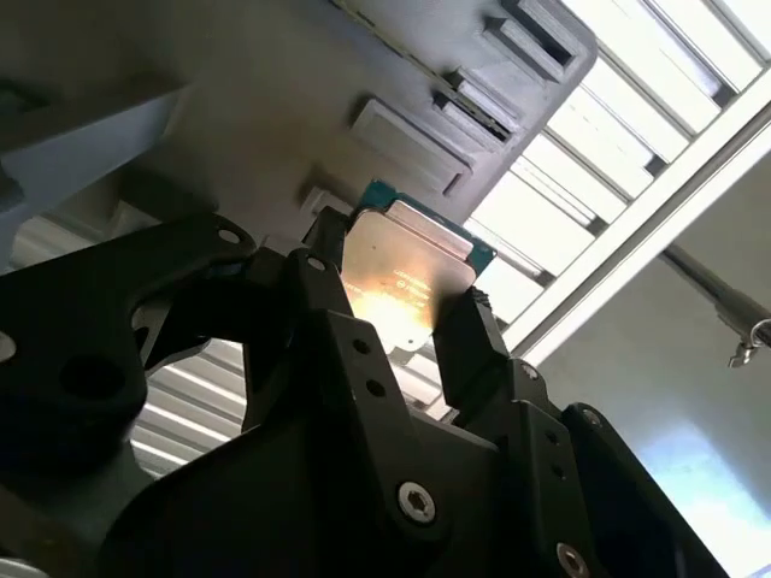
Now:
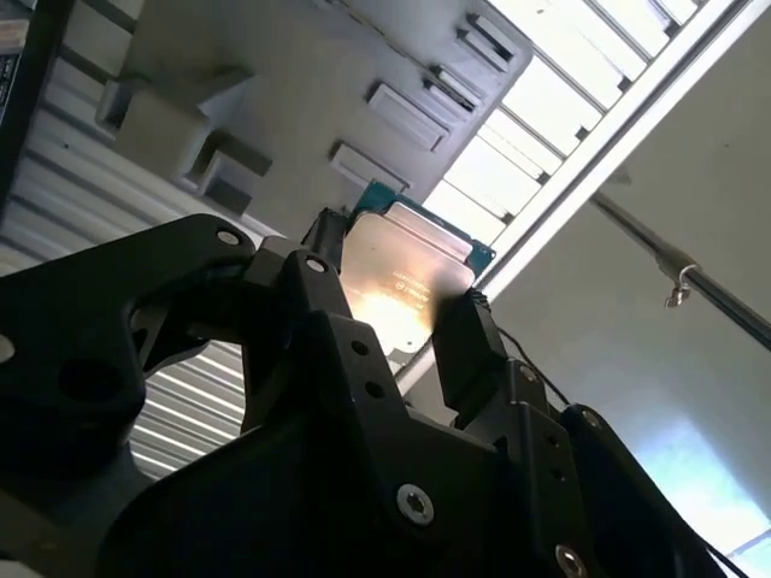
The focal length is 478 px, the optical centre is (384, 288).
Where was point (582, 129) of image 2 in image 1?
[657, 160]
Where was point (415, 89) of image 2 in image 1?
[420, 107]
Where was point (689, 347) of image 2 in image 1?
[712, 366]
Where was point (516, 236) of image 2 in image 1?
[557, 300]
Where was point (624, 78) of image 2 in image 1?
[725, 87]
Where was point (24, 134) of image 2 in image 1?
out of view
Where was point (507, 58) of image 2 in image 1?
[562, 60]
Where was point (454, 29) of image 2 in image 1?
[481, 17]
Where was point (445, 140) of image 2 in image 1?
[464, 179]
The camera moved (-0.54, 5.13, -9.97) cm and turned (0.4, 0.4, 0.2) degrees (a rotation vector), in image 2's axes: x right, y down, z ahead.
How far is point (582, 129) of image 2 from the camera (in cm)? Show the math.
In image 1: (657, 160)
Lens distortion: small
With the camera's turn undone = (657, 160) rotated by (-0.4, -0.4, -0.2) degrees = (652, 163)
Disparity in x = 652 - 582 = 70 px
Pixels from centre = 652 - 384 = 268 px
Depth = (focal length · move right - pixels from centre · move ahead) / disparity = (478 · (-0.54) - 268 · (-9.97)) / 70 = (-258.12 - (-2671.96)) / 70 = 2413.84 / 70 = 34.5 cm
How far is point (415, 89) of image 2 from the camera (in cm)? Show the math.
In image 1: (420, 107)
Lens distortion: small
With the camera's turn undone = (420, 107) rotated by (-0.4, -0.4, -0.2) degrees = (416, 111)
Disparity in y = 111 - 89 = 22 px
Pixels from centre = 111 - 288 = -177 px
Depth = (focal length · move down - pixels from centre · move ahead) / disparity = (478 · 5.13 - (-177) · (-9.97)) / 22 = (2452.14 - 1764.69) / 22 = 687.45 / 22 = 31.2 cm
